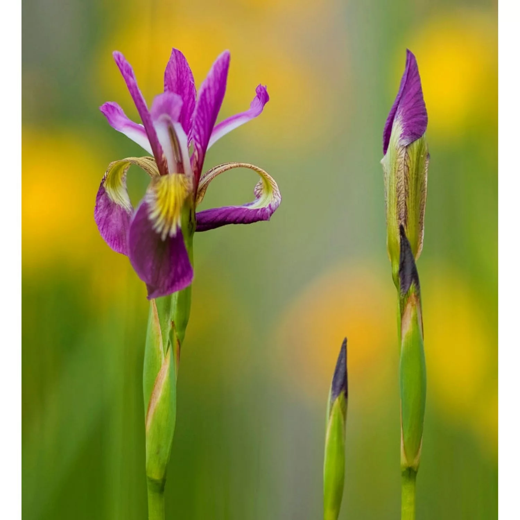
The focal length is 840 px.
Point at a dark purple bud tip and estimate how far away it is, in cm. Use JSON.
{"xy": [406, 265], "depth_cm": 31.0}
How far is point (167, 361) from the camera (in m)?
0.308
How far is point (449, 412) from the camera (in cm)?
31.6
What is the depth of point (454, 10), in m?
0.319
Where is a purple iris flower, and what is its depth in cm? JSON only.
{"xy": [173, 173], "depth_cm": 29.7}
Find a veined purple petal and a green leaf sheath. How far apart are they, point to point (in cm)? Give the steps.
Veined purple petal: at (208, 111), depth ≈ 30.0 cm
Green leaf sheath: at (412, 385), depth ≈ 31.2 cm
Gap across the image ≈ 12.4 cm
Depth gap = 31.2 - 30.0 = 1.2 cm
Straight-line distance = √(gap across the image² + depth gap²) = √(12.4² + 1.2²) = 12.5 cm
